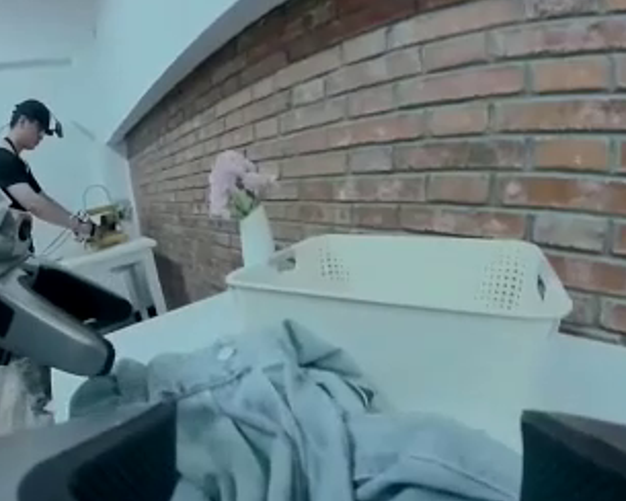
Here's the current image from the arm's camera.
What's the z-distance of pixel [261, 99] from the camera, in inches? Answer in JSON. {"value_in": 32.8}
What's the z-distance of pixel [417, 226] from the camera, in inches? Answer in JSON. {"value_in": 22.2}
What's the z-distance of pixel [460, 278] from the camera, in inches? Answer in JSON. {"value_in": 16.9}
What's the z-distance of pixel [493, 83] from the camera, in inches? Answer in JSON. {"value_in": 15.8}
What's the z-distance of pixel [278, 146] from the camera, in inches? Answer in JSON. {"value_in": 32.4}
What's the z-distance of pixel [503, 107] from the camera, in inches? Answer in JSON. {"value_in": 15.8}
